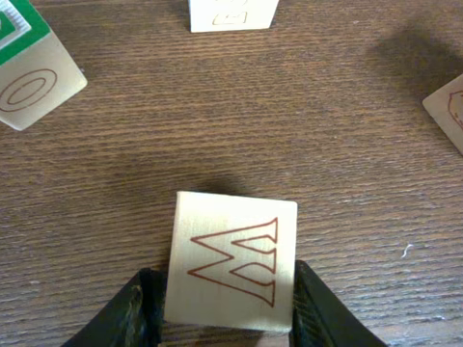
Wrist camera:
How wide does the block near 230,280 measure? In centimetres, please.
Answer: 3.1 centimetres
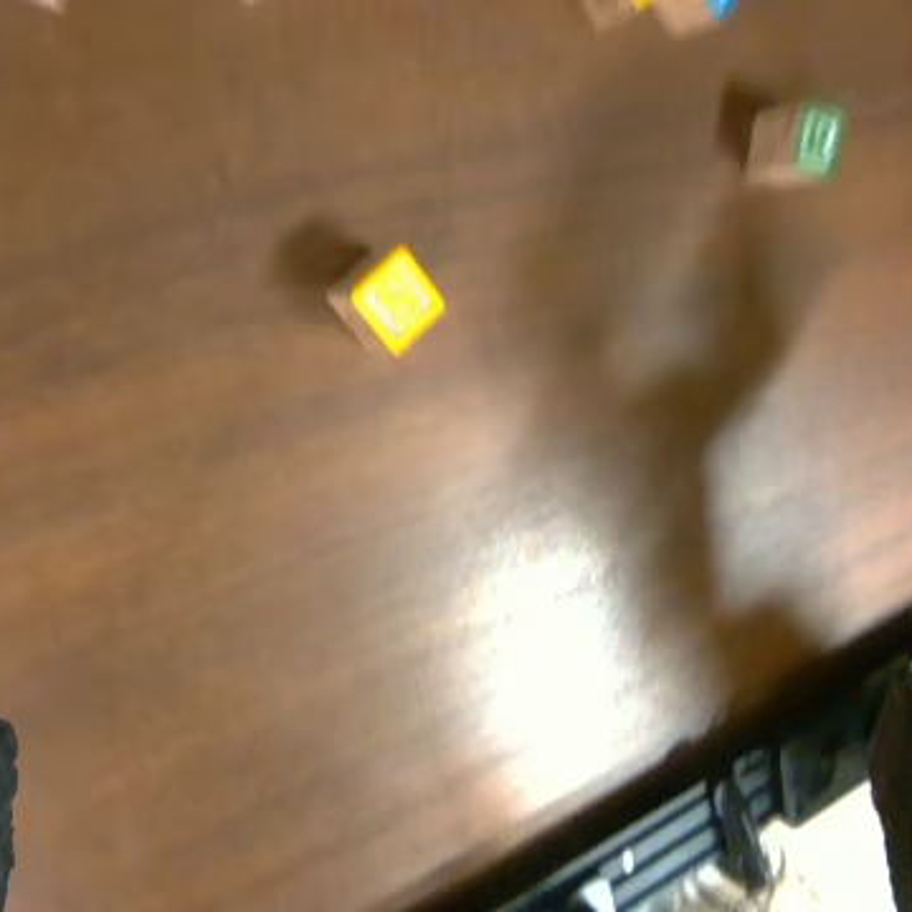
How wide does the cube near 796,148 measure? In centimetres, please.
Answer: 4.2 centimetres
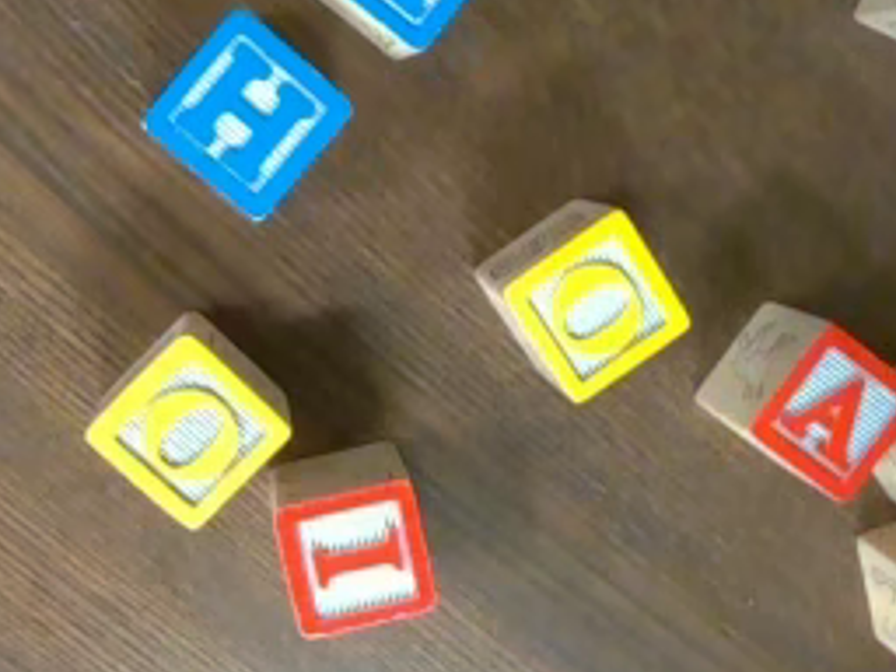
How wide does the red-lettered cube near 351,523 measure? In centimetres, please.
Answer: 3.0 centimetres
